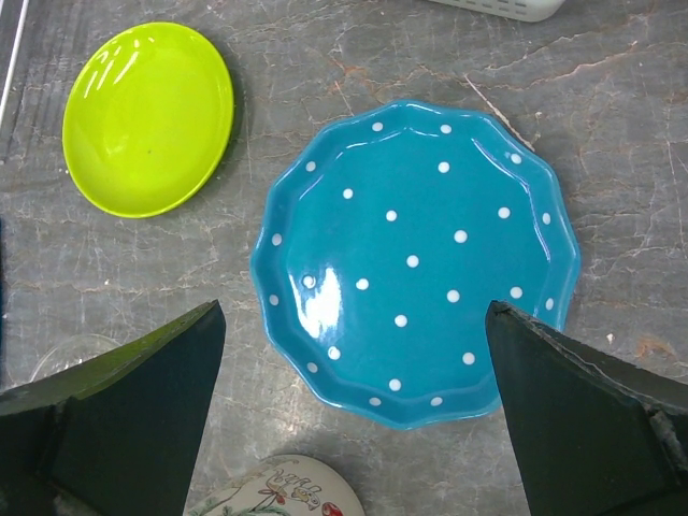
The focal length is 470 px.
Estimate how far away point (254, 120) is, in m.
0.342
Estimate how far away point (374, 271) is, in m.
0.298
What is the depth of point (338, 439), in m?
0.304
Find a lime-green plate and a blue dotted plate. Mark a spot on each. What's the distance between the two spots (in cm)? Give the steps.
Lime-green plate: pixel (151, 104), depth: about 36.0 cm
Blue dotted plate: pixel (416, 230), depth: about 29.3 cm
Difference across the image: about 22.3 cm
Depth difference = 36.0 - 29.3 = 6.7 cm
Distance = sqrt(difference across the image^2 + depth difference^2) = sqrt(22.3^2 + 6.7^2) = 23.3 cm
